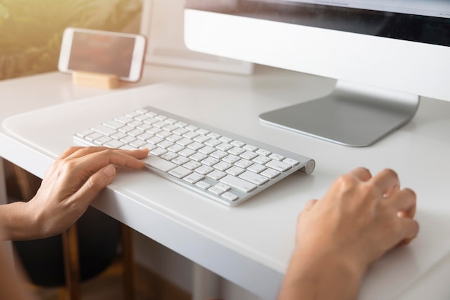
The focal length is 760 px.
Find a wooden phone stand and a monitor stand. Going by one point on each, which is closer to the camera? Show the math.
Wooden phone stand: at (95, 80), depth: about 121.8 cm
Monitor stand: at (347, 115), depth: about 105.8 cm
Depths: 105.8 < 121.8
Answer: monitor stand
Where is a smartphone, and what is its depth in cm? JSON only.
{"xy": [103, 53], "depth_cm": 123.4}
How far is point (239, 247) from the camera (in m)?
0.759
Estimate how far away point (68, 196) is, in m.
0.881
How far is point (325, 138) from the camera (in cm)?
98.7
